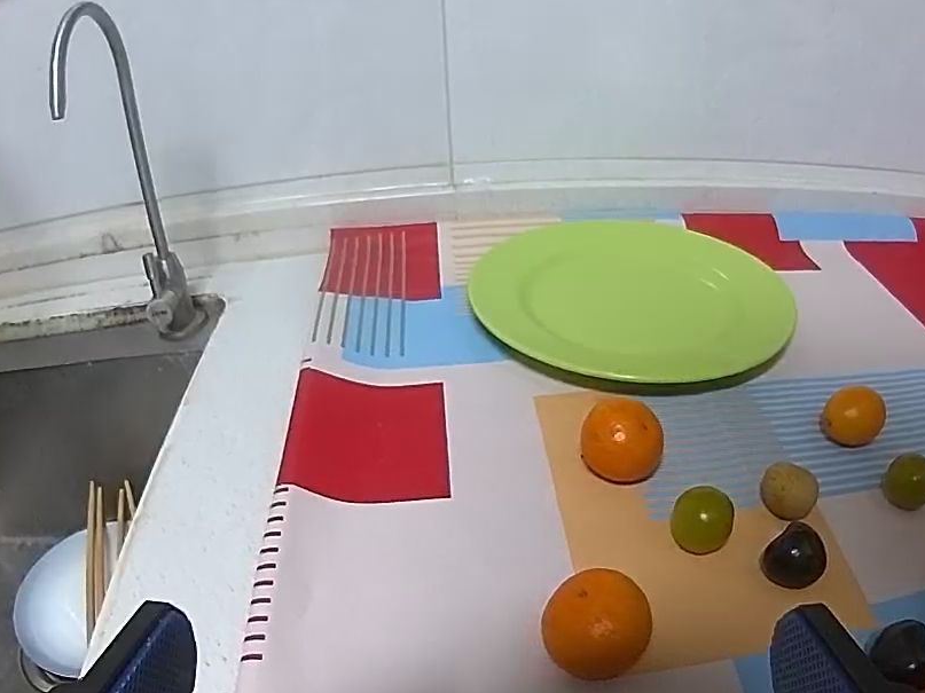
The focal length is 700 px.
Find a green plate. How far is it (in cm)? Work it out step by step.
Location: (616, 300)
Endpoints: (467, 290), (795, 312)
Span in the image = sqrt((795 - 467)**2 + (312 - 290)**2) = 329 px
True span ~ 21.8 cm
Depth = focal length * true span / span in the image = 700 * 21.8 / 329 = 46.4 cm
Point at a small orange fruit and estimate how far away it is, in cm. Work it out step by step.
Location: (596, 621)
Endpoints: (557, 664), (636, 585)
Span in the image = sqrt((636 - 557)**2 + (664 - 585)**2) = 112 px
True span ~ 4.1 cm
Depth = focal length * true span / span in the image = 700 * 4.1 / 112 = 25.6 cm
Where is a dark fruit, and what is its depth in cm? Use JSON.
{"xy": [793, 559], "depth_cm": 26.8}
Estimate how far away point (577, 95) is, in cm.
51.5
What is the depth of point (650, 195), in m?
0.554
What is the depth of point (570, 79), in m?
0.507
